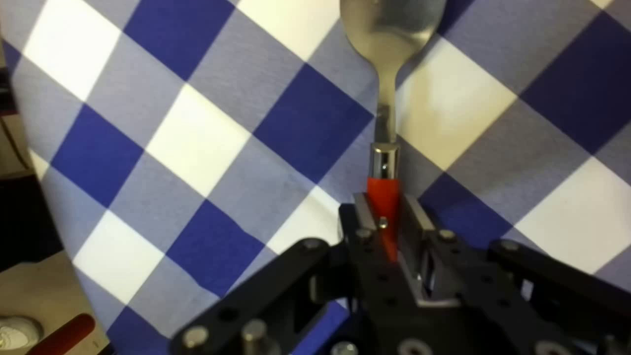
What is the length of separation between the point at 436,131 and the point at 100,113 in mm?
172

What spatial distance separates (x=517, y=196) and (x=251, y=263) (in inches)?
5.46

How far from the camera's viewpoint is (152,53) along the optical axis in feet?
0.59

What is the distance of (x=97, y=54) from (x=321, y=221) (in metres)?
0.14

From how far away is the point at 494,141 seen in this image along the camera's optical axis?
0.543 feet

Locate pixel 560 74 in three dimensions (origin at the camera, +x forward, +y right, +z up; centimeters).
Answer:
(15.5, 10.5, 4.4)

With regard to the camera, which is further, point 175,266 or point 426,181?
point 175,266

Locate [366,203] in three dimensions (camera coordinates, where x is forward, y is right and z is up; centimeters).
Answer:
(15.7, 2.2, -1.1)

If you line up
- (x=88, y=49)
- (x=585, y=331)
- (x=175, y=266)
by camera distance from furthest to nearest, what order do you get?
(x=175, y=266)
(x=88, y=49)
(x=585, y=331)

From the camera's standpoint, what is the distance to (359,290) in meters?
0.10

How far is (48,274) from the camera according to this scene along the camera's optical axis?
126.4 centimetres

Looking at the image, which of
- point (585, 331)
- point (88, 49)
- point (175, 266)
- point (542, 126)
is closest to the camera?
point (585, 331)

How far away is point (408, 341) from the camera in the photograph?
0.07 meters

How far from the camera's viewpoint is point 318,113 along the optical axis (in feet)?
0.57

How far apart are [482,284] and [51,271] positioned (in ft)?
5.04

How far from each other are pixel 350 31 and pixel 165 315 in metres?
0.19

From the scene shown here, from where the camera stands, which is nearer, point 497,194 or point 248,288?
point 248,288

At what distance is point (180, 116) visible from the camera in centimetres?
18.5

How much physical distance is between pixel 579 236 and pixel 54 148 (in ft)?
0.89

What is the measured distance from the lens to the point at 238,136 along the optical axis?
0.601 ft

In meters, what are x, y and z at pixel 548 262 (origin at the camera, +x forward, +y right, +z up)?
(0.112, 0.073, -0.026)

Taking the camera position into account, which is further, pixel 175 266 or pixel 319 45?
pixel 175 266

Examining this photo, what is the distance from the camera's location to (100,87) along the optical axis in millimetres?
187
